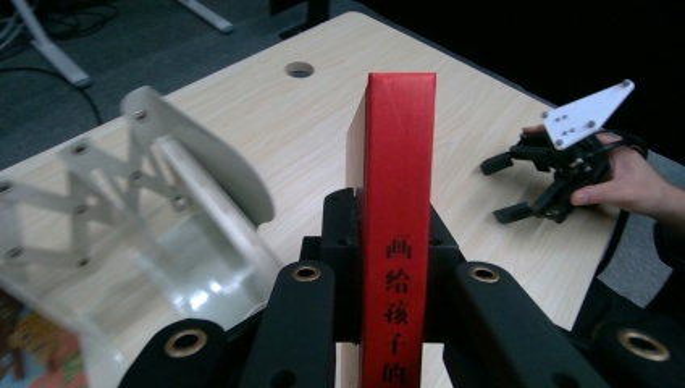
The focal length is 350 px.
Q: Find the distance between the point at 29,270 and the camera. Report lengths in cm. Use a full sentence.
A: From the lens, the point at 29,270 is about 34.5 centimeters away.
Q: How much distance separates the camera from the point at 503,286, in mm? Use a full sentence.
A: The z-distance from the camera to the point at 503,286 is 69 millimeters.
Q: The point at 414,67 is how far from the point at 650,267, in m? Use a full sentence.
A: The direct distance between the point at 650,267 and the point at 414,67 works out to 1.184 meters.
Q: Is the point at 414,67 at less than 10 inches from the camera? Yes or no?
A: No
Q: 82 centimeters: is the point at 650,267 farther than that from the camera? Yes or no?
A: Yes
